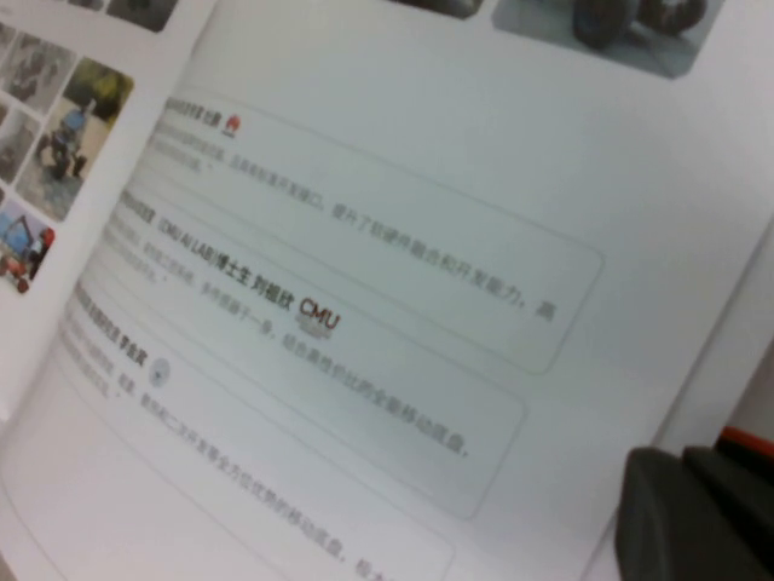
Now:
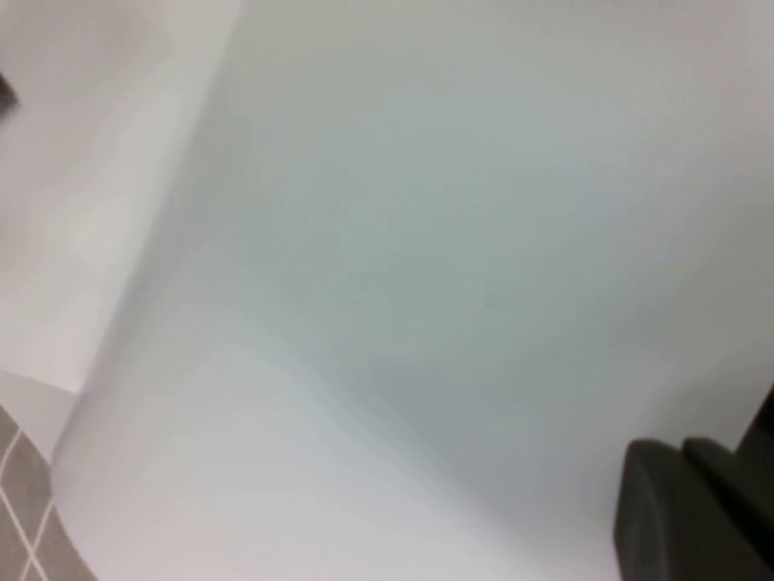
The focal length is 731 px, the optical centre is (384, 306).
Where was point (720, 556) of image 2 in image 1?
on the gripper
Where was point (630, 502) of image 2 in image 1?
on the gripper
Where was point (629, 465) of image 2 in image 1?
on the gripper
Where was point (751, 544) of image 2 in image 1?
on the gripper
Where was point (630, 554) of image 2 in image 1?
on the gripper
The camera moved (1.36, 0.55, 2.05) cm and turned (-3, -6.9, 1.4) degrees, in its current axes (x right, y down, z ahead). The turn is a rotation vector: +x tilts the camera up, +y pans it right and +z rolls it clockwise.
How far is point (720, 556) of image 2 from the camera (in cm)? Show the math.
Same point in image 1: it moves with the camera, so can't triangulate
Estimated depth ≈ 8.4 cm
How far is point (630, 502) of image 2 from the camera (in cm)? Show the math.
Same point in image 1: it moves with the camera, so can't triangulate
Estimated depth ≈ 11.3 cm
